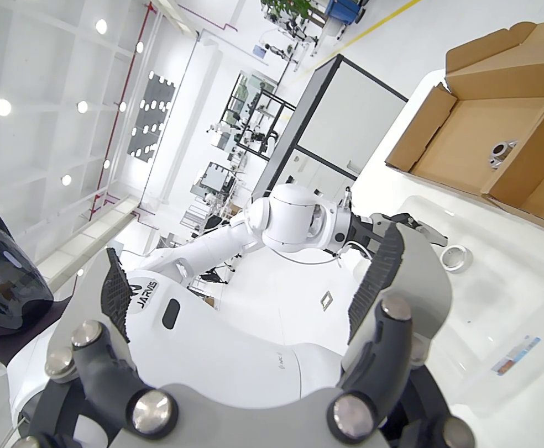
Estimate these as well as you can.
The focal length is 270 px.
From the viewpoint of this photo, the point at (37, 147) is 3.69 m away.
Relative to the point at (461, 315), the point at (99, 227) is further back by 5.03 m.
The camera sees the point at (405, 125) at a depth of 0.81 m.
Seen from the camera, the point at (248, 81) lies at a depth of 5.47 m.
